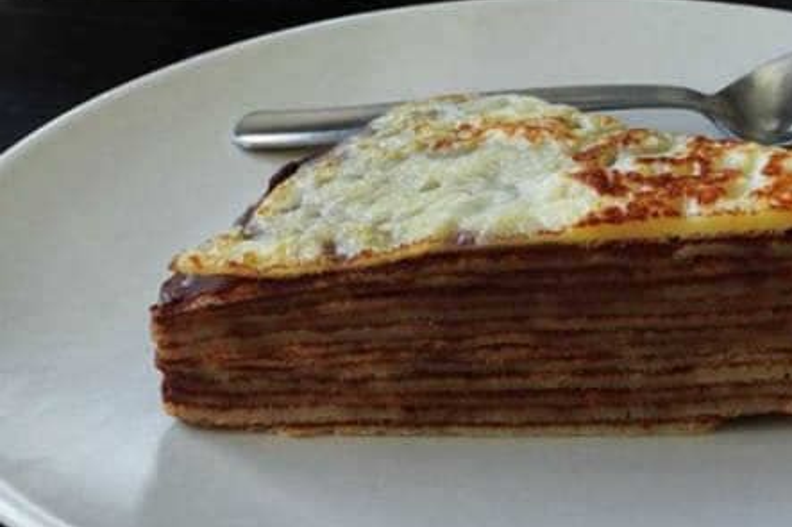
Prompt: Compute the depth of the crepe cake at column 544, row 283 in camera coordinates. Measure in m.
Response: 0.361

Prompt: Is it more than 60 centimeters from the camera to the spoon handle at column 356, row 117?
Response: Nope

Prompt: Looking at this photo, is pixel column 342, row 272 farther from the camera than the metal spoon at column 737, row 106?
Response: Nope

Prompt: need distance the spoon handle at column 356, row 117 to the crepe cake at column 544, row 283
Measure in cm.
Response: 7.9

